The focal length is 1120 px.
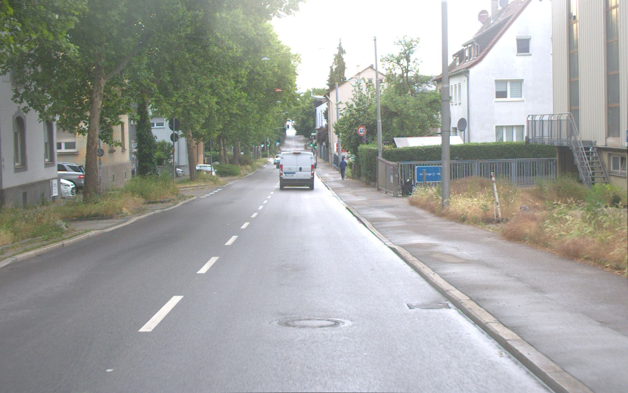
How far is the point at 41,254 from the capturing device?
64.8 feet

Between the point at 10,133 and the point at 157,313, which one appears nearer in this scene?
the point at 157,313

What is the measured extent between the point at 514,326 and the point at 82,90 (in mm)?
31727

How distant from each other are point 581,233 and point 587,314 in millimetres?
7215

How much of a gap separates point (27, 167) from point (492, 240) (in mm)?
29791

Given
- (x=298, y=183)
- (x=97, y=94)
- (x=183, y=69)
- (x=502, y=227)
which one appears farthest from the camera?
(x=298, y=183)

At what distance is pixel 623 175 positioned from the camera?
41363mm

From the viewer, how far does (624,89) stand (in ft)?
134

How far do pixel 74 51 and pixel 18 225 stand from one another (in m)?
11.1

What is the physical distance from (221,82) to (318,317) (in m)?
56.3

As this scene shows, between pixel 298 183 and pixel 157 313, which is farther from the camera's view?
pixel 298 183

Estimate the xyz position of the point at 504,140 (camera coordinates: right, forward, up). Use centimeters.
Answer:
(1101, 6409, 297)

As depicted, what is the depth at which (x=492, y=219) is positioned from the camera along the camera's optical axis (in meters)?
27.7

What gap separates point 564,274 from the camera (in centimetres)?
1480

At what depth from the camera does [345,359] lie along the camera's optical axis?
929cm

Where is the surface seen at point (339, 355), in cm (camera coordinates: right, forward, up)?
(23, 938, -135)

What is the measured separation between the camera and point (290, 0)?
53.1 meters

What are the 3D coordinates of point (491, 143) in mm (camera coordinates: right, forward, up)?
(10158, 63558, 2747)

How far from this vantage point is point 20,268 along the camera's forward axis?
17.5 meters

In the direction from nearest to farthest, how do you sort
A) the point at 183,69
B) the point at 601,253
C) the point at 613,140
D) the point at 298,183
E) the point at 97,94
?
the point at 601,253, the point at 97,94, the point at 613,140, the point at 183,69, the point at 298,183

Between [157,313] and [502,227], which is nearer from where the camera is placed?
[157,313]

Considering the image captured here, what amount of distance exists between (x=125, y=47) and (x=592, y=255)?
2424 centimetres

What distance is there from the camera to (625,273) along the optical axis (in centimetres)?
1471
